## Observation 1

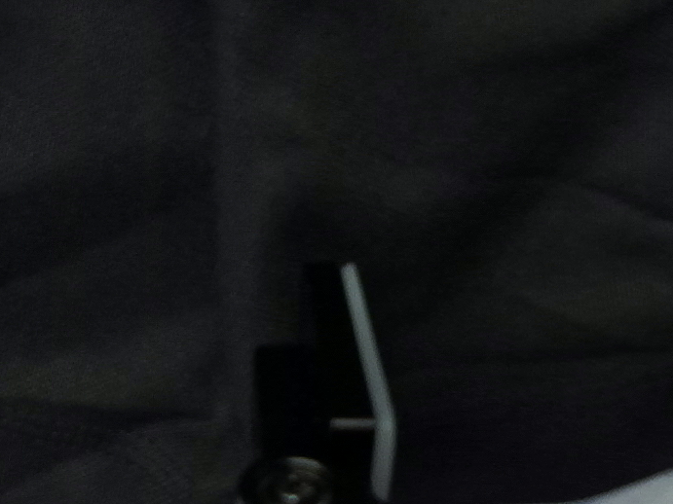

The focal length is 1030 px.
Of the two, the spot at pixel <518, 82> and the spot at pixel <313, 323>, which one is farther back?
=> the spot at pixel <518, 82>
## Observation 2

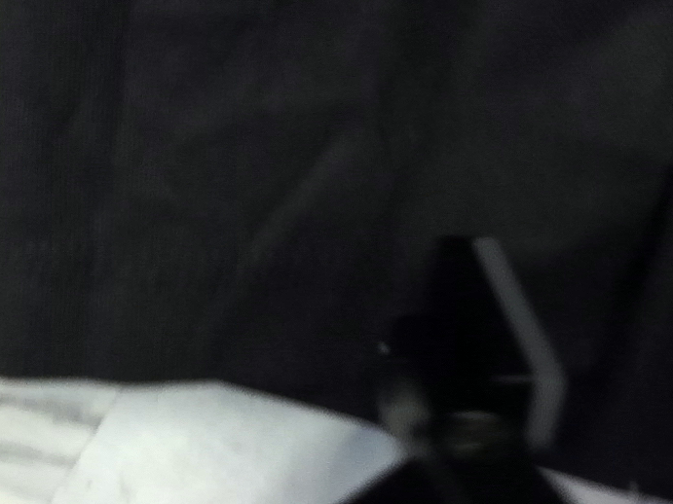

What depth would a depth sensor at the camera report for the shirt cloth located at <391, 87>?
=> 0.169 m
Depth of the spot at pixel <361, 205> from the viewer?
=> 0.176 m
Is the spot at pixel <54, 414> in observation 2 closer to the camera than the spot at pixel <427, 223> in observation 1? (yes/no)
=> no
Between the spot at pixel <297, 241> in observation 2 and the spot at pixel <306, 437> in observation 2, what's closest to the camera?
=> the spot at pixel <297, 241> in observation 2
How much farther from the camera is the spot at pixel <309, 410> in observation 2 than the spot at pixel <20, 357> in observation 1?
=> 0.036 m
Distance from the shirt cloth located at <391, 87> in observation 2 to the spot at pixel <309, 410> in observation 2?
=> 0.073 m
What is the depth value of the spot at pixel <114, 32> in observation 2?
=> 0.159 m
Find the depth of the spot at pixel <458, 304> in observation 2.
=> 0.148 m
